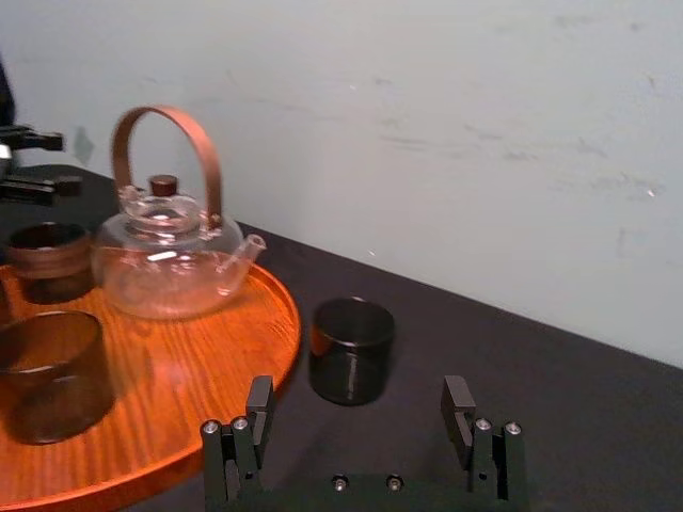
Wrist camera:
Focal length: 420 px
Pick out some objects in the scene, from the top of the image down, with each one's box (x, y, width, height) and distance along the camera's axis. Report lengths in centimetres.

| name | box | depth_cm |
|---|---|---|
| glass teapot | [93, 106, 173, 214] | 36.9 |
| dark glass cup | [5, 223, 89, 81] | 38.4 |
| round wooden tray | [0, 266, 301, 245] | 32.7 |
| dark glass cup | [309, 298, 86, 107] | 36.0 |
| dark glass cup | [0, 311, 114, 133] | 25.1 |

